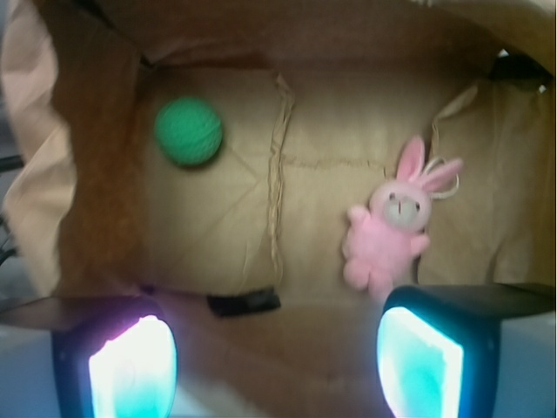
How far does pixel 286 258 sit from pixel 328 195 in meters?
0.053

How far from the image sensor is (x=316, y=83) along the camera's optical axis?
201mm

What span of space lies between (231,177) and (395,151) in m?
0.116

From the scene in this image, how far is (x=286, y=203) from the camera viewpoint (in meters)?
0.204

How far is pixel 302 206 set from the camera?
0.204m

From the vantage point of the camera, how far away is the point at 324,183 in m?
0.203

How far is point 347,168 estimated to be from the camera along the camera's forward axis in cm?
20.1

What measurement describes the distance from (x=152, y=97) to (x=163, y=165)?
48 mm

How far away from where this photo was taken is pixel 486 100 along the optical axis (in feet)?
0.637

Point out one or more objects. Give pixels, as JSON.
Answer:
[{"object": "brown paper bag", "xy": [53, 174]}, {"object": "pink plush bunny", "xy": [392, 230]}, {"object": "green ball", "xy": [188, 132]}]

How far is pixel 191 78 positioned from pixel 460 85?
0.192m

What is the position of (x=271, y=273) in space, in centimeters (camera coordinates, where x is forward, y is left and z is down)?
(20.3, -0.5, 4.3)

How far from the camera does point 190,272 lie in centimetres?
20.7

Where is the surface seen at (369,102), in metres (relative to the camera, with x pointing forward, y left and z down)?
(0.199, -0.074, -0.078)

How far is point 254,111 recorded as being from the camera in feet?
0.666
